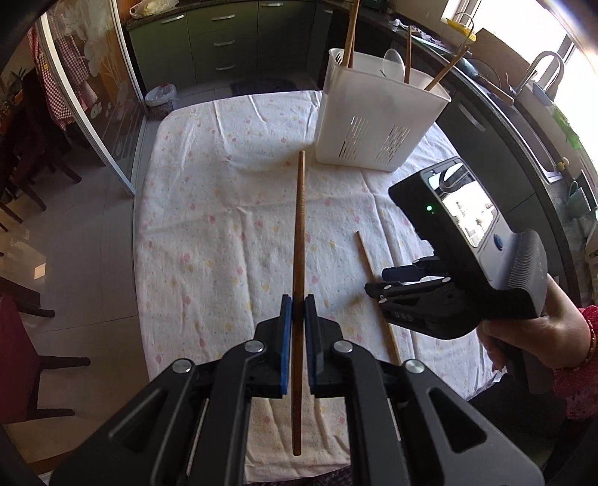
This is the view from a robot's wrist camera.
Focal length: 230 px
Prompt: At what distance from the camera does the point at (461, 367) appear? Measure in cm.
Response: 22.8 cm

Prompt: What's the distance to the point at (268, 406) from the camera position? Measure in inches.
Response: 7.8 in

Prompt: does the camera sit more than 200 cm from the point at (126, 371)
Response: No

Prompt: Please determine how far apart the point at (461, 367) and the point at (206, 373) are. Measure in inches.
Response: 13.1 in

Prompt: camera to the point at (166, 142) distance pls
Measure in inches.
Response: 12.2 in

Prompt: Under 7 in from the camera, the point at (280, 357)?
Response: Yes

